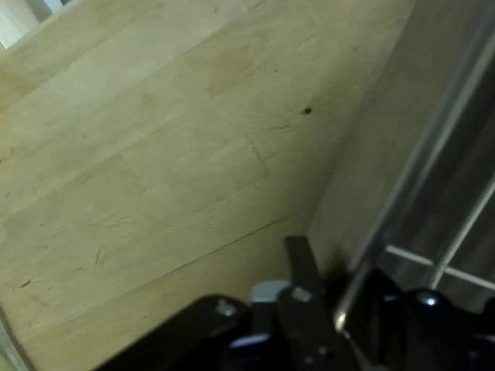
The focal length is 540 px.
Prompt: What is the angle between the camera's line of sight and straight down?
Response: 23 degrees

